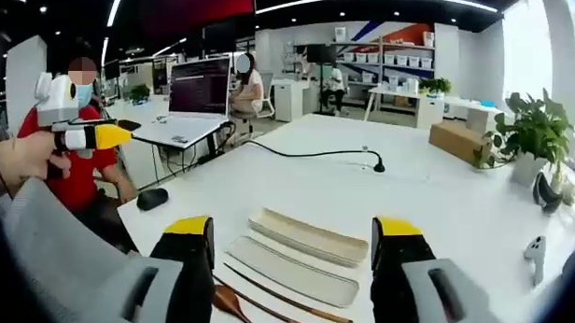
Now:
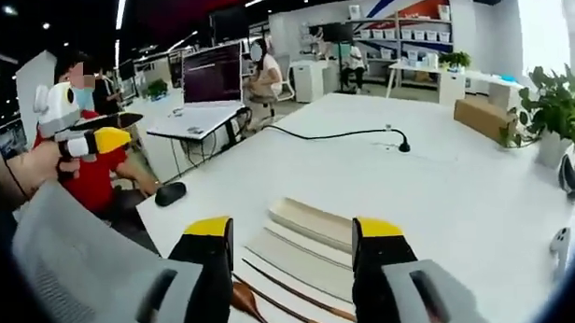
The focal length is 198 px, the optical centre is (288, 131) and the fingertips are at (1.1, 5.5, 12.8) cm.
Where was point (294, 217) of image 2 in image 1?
[275, 227]
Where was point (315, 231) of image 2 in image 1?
[296, 241]
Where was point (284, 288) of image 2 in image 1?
[265, 291]
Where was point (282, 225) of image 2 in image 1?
[263, 234]
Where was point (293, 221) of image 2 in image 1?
[274, 231]
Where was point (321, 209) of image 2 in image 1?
[301, 221]
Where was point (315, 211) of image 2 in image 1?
[296, 222]
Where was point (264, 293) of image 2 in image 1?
[246, 295]
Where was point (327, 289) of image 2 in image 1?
[306, 292]
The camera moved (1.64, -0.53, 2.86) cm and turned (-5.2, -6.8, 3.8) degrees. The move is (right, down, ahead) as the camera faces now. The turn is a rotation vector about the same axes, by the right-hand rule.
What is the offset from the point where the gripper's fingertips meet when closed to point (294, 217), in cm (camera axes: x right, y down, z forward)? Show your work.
Match in image 1: (275, 227)
Lens distortion: too large to triangulate
Estimated depth ≈ 35.2 cm
Right of the camera ≈ 1.2 cm
Down from the camera ≈ 16.2 cm
From the fingertips = (right, down, depth) − fingertips = (1.2, 16.2, 35.2) − (1.1, 5.5, 12.8) = (0.1, 10.7, 22.4) cm
Between the fingers? no
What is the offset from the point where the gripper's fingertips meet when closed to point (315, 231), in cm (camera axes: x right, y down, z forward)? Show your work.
Match in image 1: (296, 241)
Lens distortion: too large to triangulate
Estimated depth ≈ 30.9 cm
Right of the camera ≈ 4.8 cm
Down from the camera ≈ 17.4 cm
From the fingertips = (right, down, depth) − fingertips = (4.8, 17.4, 30.9) − (1.1, 5.5, 12.8) = (3.7, 11.9, 18.1) cm
Between the fingers? no
